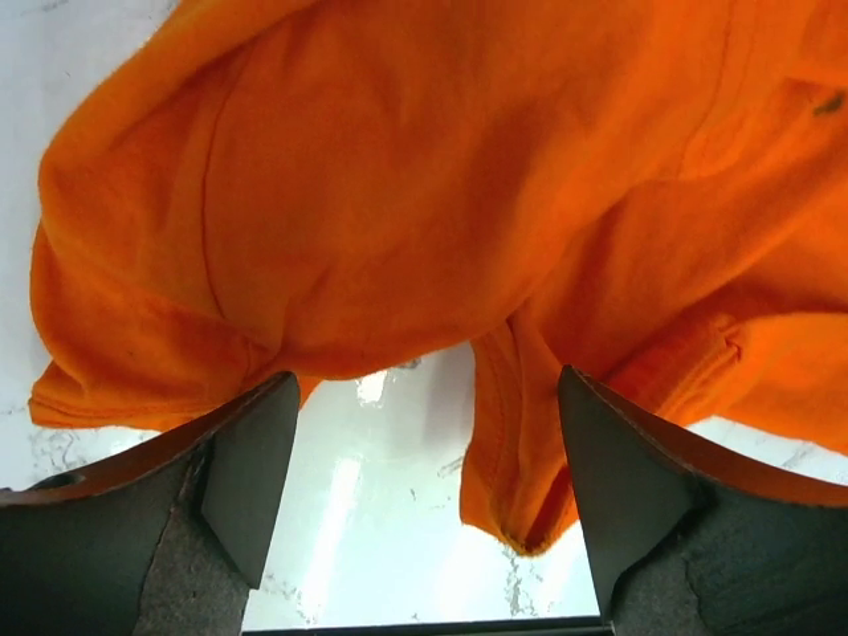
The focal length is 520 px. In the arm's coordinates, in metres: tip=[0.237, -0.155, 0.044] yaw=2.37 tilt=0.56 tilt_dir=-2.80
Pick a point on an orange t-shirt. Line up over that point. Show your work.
Orange t-shirt: at (327, 188)
Spot straight below the gripper: (416, 369)
Error right in the picture ≈ -0.023 m
Error up in the picture ≈ 0.053 m
Picture right, in the arm's axes = (cos(yaw), sin(yaw)) = (cos(2.37), sin(2.37)) = (-0.717, 0.697)
Picture up, in the arm's axes = (-sin(yaw), cos(yaw)) = (-0.697, -0.717)
Move = error right × picture right + error up × picture up = -0.023 × (-0.717, 0.697) + 0.053 × (-0.697, -0.717) = (-0.020, -0.054) m
New position = tip + move = (0.237, -0.155) + (-0.020, -0.054) = (0.217, -0.209) m
Length of the move = √((-0.020)² + (-0.054)²) = 0.058 m
Lined up to begin with (within 0.02 m)? 0.058 ≥ 0.02, so no
